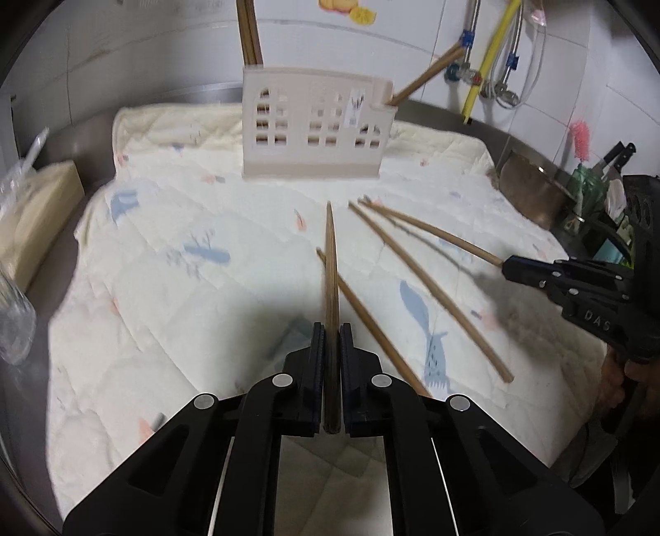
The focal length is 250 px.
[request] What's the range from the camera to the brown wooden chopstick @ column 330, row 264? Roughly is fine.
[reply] 20cm or so.
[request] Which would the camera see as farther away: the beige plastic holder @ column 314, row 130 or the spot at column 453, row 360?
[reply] The beige plastic holder @ column 314, row 130, by depth.
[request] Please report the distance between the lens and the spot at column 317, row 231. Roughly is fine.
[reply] The camera is 24cm from the spot at column 317, row 231.
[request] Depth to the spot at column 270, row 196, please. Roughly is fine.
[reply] I'd say 27cm.
